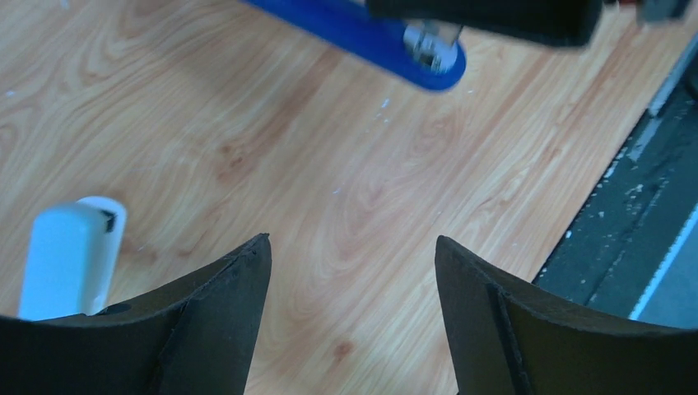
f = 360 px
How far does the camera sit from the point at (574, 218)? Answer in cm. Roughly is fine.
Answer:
From the viewpoint of this photo, the point at (574, 218) is 34 centimetres away.
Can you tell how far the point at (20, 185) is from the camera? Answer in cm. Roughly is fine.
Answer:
In this image, the depth of the point at (20, 185) is roughly 22 centimetres.
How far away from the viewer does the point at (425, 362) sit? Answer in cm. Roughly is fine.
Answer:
The distance from the camera to the point at (425, 362) is 30 centimetres.
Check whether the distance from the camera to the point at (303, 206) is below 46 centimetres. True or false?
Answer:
True.
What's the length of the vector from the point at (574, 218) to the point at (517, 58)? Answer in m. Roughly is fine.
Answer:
The 3D distance between the point at (574, 218) and the point at (517, 58) comes to 0.16 metres.
